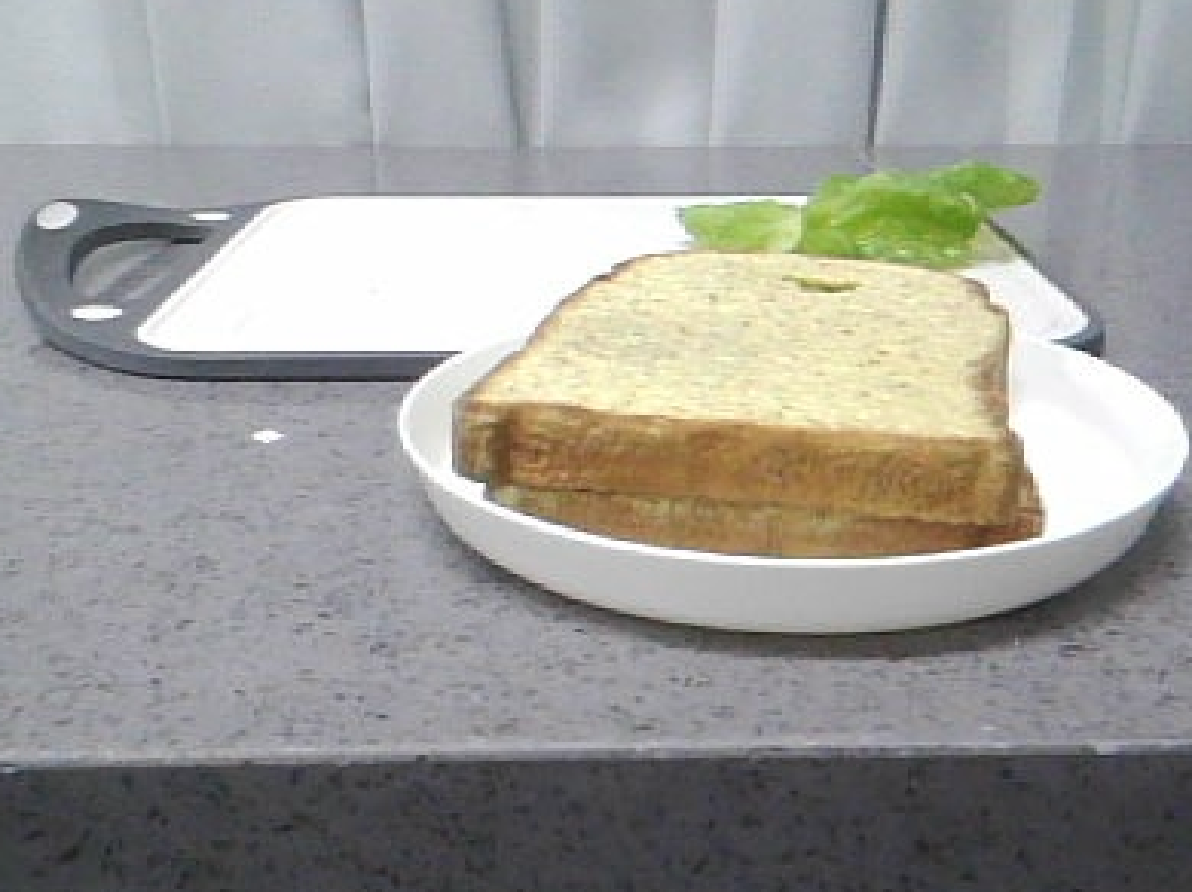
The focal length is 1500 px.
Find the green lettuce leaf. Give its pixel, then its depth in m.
(924, 209), 0.542 m
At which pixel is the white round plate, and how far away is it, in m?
(1092, 435), 0.383 m
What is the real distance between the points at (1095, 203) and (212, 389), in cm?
60.9
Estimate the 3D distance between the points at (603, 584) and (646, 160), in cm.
61.0
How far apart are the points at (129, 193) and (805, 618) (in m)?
0.69
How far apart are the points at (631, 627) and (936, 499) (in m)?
0.07
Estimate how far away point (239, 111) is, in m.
0.83
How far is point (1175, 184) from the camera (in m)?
0.86
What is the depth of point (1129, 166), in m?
0.86
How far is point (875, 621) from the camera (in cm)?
28.5
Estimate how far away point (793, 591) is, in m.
0.28
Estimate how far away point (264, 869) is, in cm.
26.7
